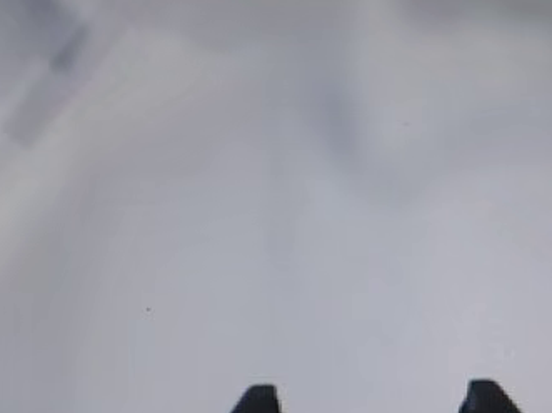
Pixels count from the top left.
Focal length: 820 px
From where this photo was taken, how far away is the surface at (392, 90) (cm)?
about 30.2 centimeters
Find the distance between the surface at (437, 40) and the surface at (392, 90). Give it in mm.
about 24 millimeters
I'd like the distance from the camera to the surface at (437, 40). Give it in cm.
about 29.5 centimeters
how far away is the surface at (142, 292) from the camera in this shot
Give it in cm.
about 34.3 centimeters
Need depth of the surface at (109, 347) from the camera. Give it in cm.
about 35.1 centimeters
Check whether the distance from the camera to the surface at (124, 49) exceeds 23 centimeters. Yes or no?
yes
